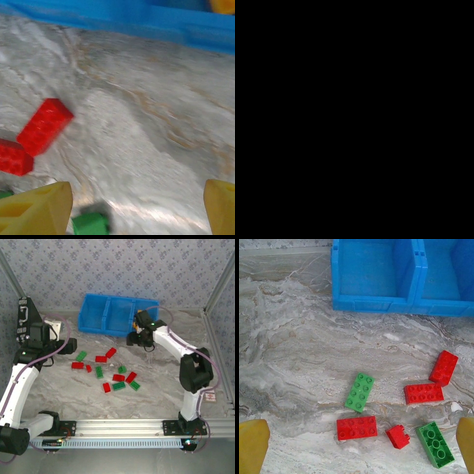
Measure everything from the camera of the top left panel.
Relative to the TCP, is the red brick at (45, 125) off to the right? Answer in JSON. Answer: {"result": false}
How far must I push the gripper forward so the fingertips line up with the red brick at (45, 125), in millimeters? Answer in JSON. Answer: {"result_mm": 115}
